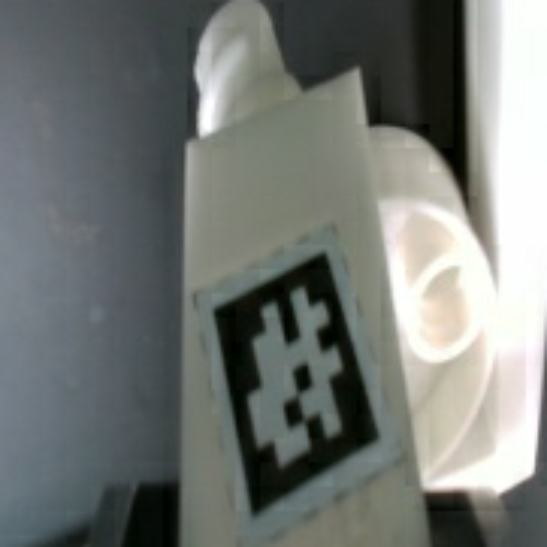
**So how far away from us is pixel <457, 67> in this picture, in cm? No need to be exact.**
19 centimetres

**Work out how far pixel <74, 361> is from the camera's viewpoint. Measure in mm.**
224 millimetres

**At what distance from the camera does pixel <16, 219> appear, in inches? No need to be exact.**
8 inches

